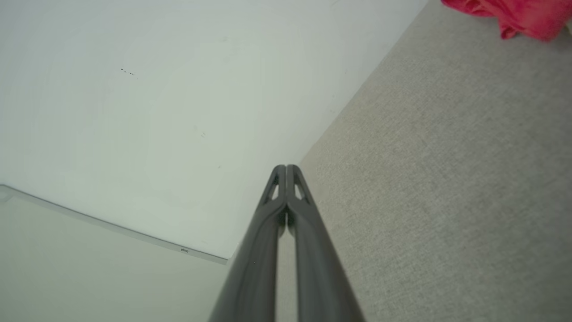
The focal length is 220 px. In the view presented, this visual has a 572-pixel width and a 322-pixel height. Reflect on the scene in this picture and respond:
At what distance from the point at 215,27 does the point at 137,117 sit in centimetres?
38.5

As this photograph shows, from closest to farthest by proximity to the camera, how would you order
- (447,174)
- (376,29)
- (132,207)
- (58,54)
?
1. (447,174)
2. (376,29)
3. (58,54)
4. (132,207)

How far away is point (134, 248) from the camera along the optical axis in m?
1.008

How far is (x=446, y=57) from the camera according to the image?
0.215m

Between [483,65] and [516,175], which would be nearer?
[516,175]

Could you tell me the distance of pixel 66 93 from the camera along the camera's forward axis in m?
0.648

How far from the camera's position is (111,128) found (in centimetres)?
71.2

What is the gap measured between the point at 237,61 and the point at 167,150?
40.5 centimetres

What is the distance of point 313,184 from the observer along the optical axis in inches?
14.49

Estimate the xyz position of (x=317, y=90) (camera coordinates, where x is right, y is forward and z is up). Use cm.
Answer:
(9.1, 60.1, 18.8)

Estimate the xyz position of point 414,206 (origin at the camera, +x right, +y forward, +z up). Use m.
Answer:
(0.109, 0.180, -0.040)

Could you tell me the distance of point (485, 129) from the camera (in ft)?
0.504

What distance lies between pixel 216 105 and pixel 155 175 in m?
0.400

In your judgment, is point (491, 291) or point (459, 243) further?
point (459, 243)

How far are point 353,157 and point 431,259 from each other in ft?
0.505

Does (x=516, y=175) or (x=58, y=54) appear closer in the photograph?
(x=516, y=175)

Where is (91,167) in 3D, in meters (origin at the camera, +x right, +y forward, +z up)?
(-0.739, 0.817, -0.034)

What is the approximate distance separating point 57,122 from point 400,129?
3.327 ft

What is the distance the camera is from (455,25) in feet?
0.727

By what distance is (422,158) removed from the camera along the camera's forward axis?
19.1 cm

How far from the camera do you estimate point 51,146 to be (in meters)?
0.733

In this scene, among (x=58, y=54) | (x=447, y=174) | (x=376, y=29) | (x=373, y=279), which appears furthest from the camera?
(x=58, y=54)

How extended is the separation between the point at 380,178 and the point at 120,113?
2.562 feet
